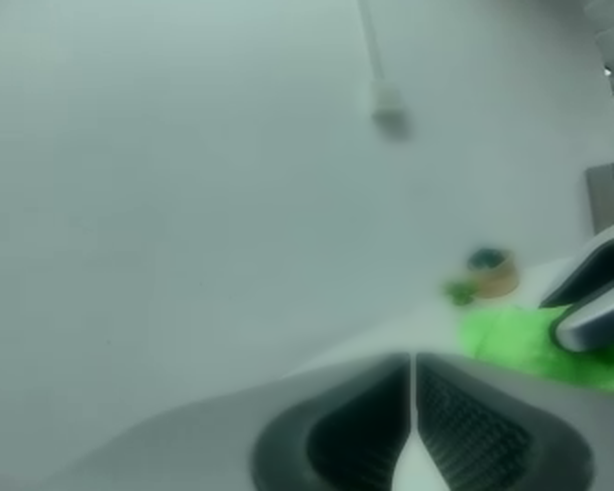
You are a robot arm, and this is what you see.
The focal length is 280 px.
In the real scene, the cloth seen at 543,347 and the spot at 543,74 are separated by 1399 mm, point to point.
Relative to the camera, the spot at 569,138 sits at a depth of 826 mm.
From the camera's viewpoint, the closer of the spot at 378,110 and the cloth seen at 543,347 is the cloth seen at 543,347.
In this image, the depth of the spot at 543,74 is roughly 787 mm.
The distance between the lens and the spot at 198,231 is 624 mm.
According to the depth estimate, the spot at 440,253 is 723 mm from the camera.
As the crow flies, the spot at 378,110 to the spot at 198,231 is 516 mm.
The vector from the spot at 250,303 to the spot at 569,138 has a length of 1464 mm.
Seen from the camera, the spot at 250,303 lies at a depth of 647 mm.
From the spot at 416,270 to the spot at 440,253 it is 93 mm.
